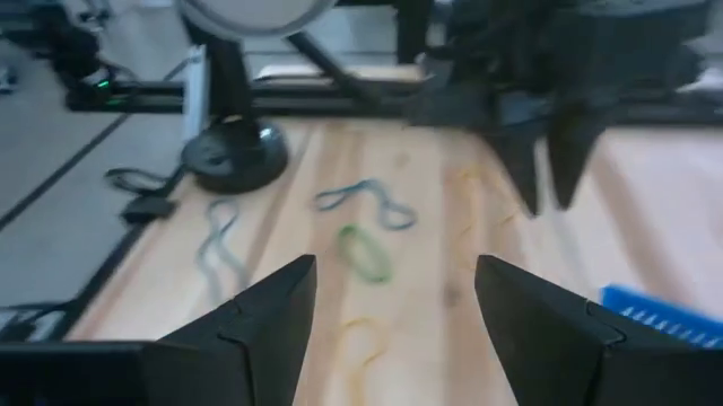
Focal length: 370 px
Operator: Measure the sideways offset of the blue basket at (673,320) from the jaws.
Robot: 7.9 in right
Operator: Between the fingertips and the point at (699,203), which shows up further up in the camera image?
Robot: the point at (699,203)
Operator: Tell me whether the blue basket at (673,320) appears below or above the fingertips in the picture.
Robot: below
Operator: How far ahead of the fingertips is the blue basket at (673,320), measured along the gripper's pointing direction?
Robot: 4.3 in
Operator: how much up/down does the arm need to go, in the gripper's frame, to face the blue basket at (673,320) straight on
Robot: 4.2 in down
